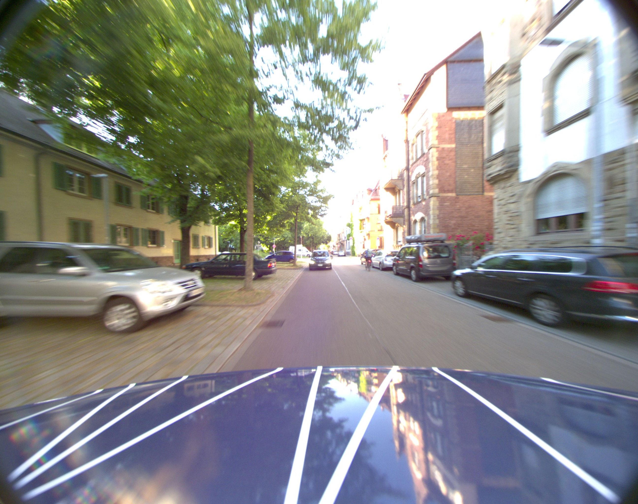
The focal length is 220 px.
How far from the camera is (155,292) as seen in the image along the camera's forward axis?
420 centimetres

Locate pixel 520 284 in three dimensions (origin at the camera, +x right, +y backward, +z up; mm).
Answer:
(4293, -4806, -643)

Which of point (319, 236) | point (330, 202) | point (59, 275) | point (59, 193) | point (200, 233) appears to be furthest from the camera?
point (319, 236)

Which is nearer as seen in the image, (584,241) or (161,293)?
(161,293)

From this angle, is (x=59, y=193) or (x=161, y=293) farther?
(x=59, y=193)

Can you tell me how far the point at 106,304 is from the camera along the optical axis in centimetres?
389

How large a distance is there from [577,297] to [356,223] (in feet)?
149

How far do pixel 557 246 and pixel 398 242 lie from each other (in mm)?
15746

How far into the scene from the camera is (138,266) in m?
5.20

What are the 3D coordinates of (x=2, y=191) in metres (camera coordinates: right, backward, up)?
(-13.44, -9.49, 2.65)

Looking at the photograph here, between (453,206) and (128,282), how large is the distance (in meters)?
18.1

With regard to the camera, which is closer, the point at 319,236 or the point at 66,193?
the point at 66,193

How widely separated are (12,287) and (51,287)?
0.64m

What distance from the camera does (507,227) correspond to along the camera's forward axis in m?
9.76

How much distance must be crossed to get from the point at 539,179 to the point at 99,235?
22.2m

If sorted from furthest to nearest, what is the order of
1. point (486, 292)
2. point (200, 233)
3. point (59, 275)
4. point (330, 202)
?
1. point (200, 233)
2. point (330, 202)
3. point (486, 292)
4. point (59, 275)

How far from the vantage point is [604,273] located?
3.57 metres

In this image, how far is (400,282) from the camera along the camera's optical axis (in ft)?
37.1

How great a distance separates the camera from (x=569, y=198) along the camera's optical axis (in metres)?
7.49

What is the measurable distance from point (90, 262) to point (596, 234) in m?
12.4

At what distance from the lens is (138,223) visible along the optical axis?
54.1 ft

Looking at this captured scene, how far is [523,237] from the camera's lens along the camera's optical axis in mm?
8973

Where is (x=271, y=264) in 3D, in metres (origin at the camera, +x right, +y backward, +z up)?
(-2.55, -11.73, -0.53)
